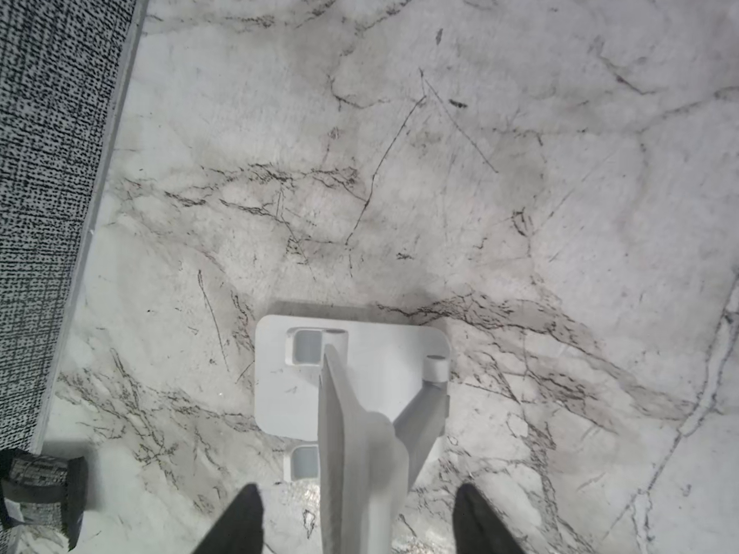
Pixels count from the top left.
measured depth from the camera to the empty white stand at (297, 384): 8 in
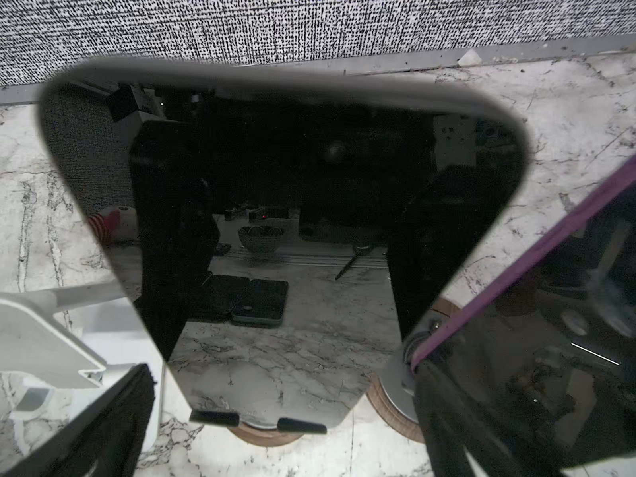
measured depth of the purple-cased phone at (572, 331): 4 in
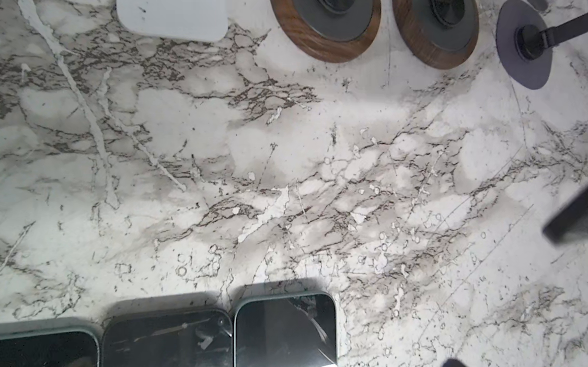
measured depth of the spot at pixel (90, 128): 7 in
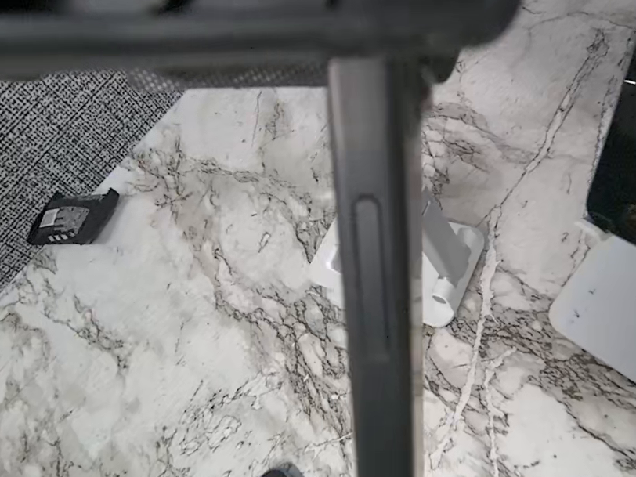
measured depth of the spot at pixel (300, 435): 12 in
